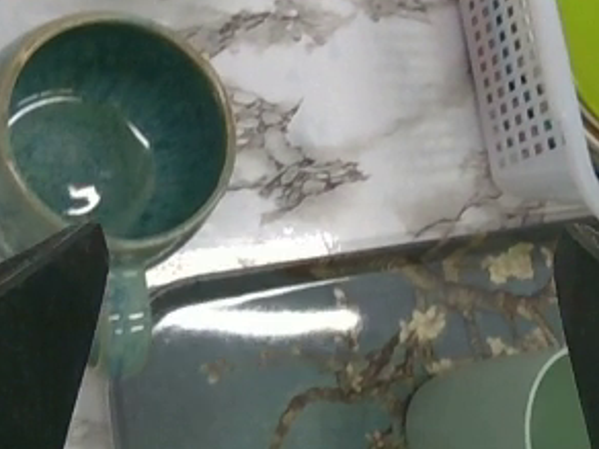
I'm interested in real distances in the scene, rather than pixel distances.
**Please estimate how far the point at (401,9) lies from the point at (271,230).**
17.3 cm

**camera to the point at (401,9) distance pls**
49.5 cm

**The point at (42,146) and the point at (271,230): which one is nearer to the camera?**
The point at (42,146)

**If I'm looking through this camera, how far away is the point at (195,376)?**
38.8 cm

